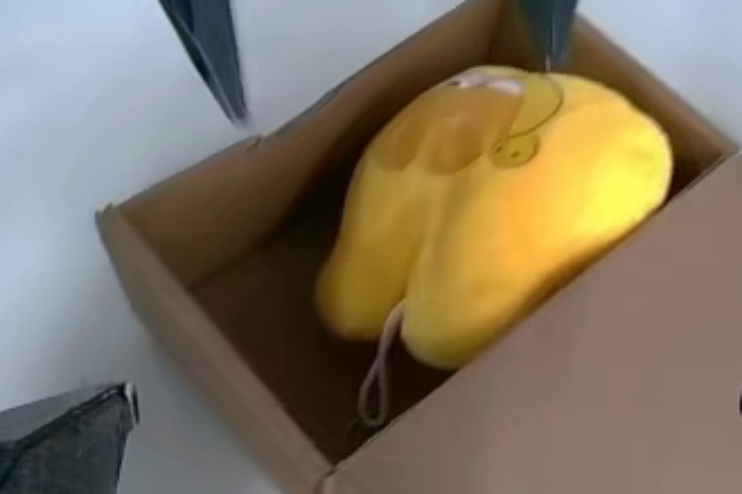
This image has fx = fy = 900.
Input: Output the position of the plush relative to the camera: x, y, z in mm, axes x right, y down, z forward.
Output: (26, -39, 226)
